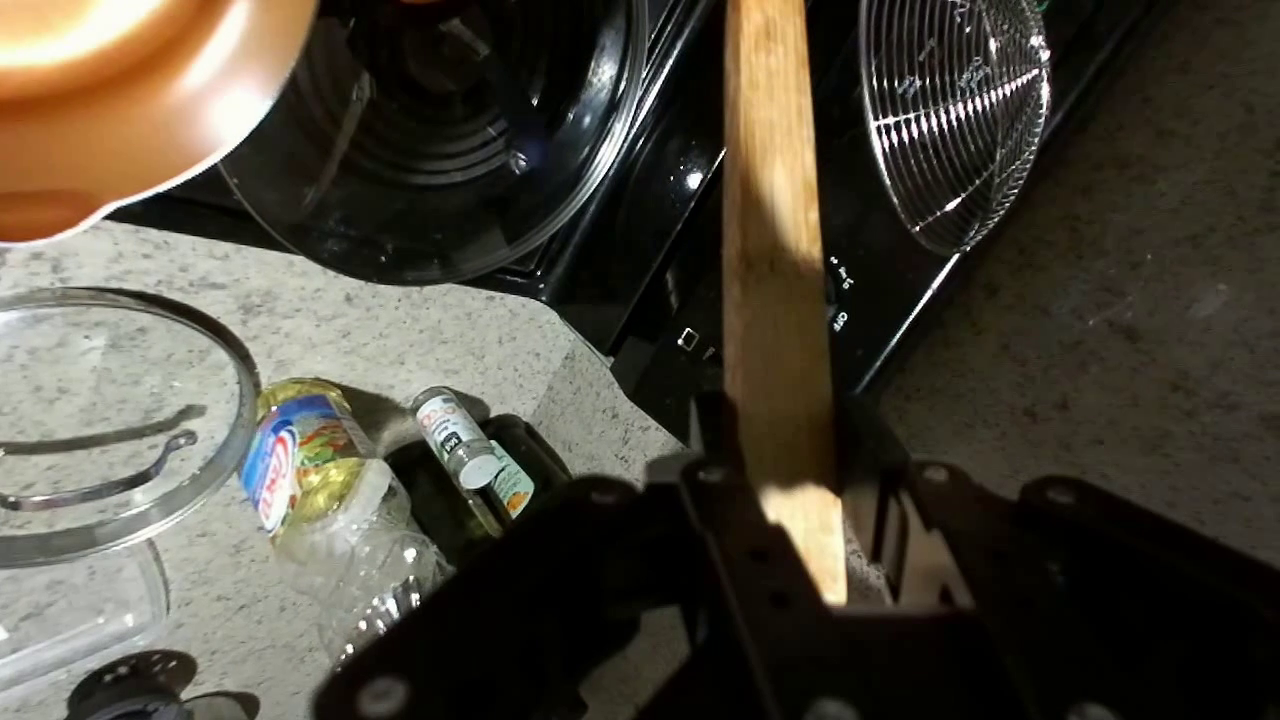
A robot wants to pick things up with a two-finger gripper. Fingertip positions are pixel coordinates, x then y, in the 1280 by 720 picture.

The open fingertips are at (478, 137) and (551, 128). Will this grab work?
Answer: Yes

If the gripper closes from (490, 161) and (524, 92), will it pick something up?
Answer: Yes

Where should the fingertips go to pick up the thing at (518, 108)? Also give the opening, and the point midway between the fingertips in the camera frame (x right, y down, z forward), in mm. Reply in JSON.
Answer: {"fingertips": [[491, 166], [539, 114]], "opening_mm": 50, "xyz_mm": [-93, -157, 522]}

